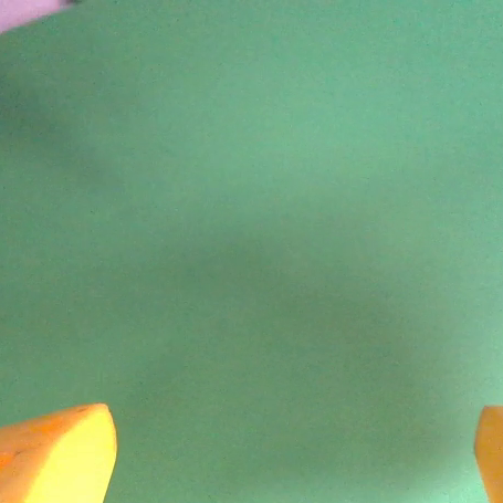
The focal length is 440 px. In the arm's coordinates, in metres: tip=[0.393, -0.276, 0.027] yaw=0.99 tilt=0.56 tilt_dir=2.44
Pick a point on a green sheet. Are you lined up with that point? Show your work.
Green sheet: at (297, 232)
Spot straight below the gripper: (288, 408)
Error right in the image ≈ 0.003 m
Error up in the image ≈ 0.045 m
Image right, in the arm's axes = (cos(yaw), sin(yaw)) = (cos(0.99), sin(0.99)) = (0.549, 0.836)
Image up, in the arm's axes = (-sin(yaw), cos(yaw)) = (-0.836, 0.549)
Move = error right × image right + error up × image up = 0.003 × (0.549, 0.836) + 0.045 × (-0.836, 0.549) = (-0.036, 0.027) m
Target = tip + move = (0.393, -0.276) + (-0.036, 0.027) = (0.357, -0.249) m
Length of the move = √((-0.036)² + 0.027²) = 0.045 m
Lined up (within 0.02 m)? 0.045 ≥ 0.02, so no
